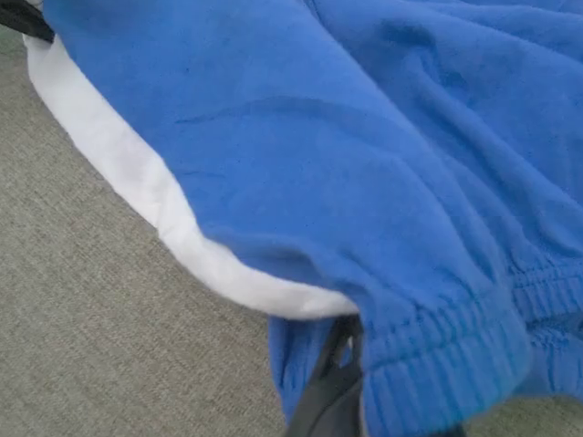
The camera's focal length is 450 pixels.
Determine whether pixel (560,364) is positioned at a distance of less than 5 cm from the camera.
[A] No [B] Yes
[A]

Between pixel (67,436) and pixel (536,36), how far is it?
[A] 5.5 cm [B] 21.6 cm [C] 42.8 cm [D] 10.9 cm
[B]

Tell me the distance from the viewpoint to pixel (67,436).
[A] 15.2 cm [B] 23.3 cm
[A]

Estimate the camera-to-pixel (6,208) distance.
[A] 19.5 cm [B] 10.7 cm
[A]

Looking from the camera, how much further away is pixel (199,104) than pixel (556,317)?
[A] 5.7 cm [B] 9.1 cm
[A]

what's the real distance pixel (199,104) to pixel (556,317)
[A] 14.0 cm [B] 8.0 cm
[A]

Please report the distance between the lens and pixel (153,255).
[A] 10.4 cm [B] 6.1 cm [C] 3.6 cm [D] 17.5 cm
[D]

